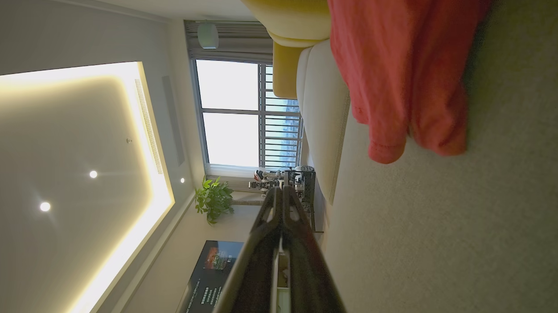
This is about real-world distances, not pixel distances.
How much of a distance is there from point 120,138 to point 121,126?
15.4 cm

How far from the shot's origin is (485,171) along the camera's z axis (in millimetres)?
130

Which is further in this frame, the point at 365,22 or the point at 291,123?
the point at 291,123

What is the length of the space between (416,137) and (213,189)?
3.92m

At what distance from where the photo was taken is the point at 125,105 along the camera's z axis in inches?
105.01

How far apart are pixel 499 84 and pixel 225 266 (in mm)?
3237

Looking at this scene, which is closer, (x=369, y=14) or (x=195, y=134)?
(x=369, y=14)

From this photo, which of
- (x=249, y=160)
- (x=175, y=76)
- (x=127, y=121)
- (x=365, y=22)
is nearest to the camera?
(x=365, y=22)

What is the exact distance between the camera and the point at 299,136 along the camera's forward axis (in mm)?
4331

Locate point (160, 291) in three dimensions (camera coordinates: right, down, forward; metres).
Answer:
(-1.500, 1.709, 2.604)

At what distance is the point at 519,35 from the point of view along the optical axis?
11.3 centimetres

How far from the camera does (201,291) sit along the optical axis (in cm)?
254.3

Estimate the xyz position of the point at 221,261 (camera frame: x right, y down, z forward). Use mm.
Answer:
(-795, 1461, 2932)

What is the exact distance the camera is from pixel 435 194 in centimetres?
16.8

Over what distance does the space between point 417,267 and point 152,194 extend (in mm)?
3596

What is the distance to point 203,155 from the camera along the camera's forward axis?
4418 mm

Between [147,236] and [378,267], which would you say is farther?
[147,236]

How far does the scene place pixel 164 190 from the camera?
3.43 meters

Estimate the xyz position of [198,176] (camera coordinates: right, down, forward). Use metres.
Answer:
(-1.657, 0.424, 4.532)

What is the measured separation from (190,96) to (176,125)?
55.4 cm

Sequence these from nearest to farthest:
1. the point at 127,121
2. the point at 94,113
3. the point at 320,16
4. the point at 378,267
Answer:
the point at 378,267
the point at 320,16
the point at 94,113
the point at 127,121

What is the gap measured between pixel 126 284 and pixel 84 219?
1.08 metres

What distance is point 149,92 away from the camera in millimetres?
3051
